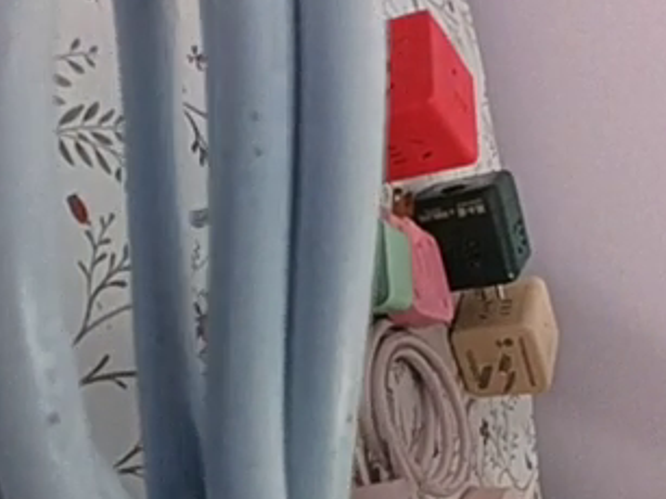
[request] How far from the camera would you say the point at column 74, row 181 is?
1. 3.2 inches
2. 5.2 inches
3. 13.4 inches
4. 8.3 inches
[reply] 4.
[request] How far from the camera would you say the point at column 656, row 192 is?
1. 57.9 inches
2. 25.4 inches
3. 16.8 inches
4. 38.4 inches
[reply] 2.
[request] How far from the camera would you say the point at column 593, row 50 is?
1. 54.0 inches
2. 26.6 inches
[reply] 2.
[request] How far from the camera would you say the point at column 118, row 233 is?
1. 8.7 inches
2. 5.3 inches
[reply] 1.
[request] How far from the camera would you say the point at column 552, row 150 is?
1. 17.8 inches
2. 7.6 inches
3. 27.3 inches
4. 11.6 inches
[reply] 3.
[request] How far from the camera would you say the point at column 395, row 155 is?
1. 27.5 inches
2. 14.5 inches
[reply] 2.
